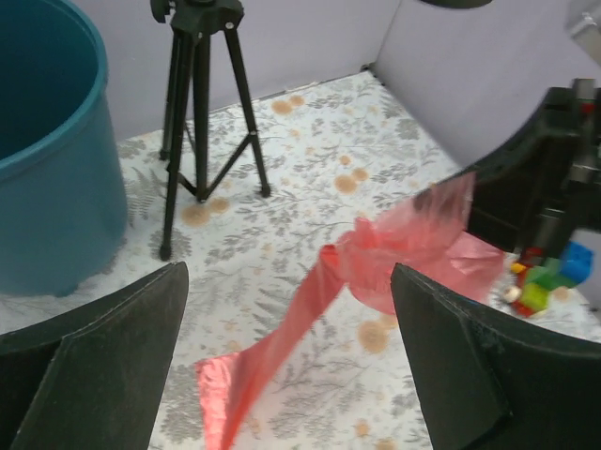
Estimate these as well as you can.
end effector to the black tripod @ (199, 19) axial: 0.24 m
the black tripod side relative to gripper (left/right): Left
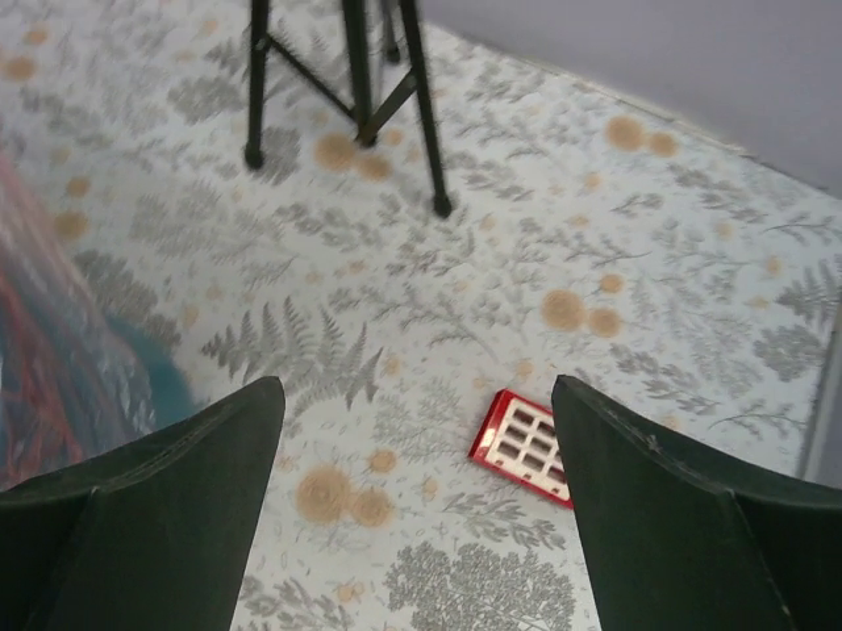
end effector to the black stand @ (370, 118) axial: 0.33 m
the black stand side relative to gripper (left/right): Left
